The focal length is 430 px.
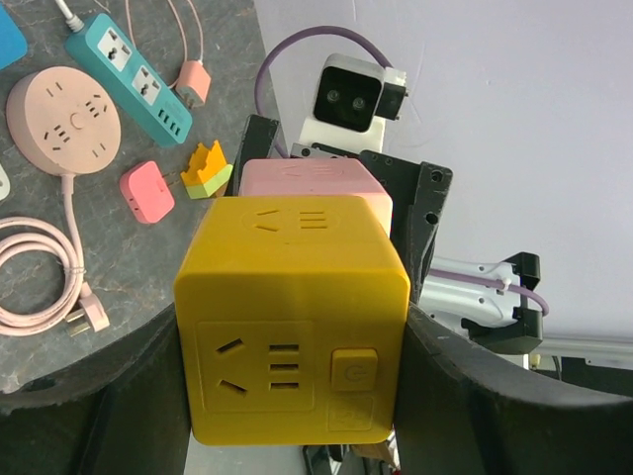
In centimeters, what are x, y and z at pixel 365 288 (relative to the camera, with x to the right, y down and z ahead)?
(1.1, 1.2, 10.0)

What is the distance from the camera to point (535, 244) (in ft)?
2.58

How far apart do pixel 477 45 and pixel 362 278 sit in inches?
28.06

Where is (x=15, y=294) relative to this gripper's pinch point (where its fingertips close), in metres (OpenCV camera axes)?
(-0.260, 0.032, 0.217)

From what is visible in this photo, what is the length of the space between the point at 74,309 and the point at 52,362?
0.05 meters

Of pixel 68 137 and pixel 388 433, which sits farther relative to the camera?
pixel 68 137

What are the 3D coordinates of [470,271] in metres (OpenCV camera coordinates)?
(0.159, 0.036, 0.450)

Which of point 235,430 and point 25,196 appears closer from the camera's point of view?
point 235,430

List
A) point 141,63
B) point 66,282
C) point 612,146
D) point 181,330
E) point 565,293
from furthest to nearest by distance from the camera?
point 565,293 → point 612,146 → point 141,63 → point 66,282 → point 181,330

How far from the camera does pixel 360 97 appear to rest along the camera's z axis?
290 mm

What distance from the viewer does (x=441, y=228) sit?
831 millimetres

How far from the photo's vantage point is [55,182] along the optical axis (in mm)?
404

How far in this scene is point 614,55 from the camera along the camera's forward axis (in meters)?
0.64

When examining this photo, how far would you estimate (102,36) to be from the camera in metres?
0.42

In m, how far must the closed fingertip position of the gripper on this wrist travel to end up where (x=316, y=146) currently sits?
0.18

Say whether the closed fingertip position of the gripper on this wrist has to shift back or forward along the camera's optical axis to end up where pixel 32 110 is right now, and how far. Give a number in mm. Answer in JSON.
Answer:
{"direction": "forward", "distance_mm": 208}

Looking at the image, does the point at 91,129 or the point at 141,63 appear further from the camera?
the point at 141,63

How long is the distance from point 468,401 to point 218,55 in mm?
677

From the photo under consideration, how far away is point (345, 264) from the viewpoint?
3.95 inches

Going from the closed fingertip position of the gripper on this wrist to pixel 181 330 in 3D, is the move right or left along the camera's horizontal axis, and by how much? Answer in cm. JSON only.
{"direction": "left", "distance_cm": 2.4}

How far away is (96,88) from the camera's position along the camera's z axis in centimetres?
41.5

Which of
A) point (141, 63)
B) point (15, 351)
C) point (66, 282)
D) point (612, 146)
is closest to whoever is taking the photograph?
point (15, 351)

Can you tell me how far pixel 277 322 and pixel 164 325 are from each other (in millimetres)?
27

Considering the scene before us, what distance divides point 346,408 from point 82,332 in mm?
403

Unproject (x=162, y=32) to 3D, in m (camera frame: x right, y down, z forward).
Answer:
(-0.200, -0.266, 0.542)

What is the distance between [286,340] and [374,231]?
3.8 centimetres

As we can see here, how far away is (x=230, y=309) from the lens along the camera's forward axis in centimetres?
9.9
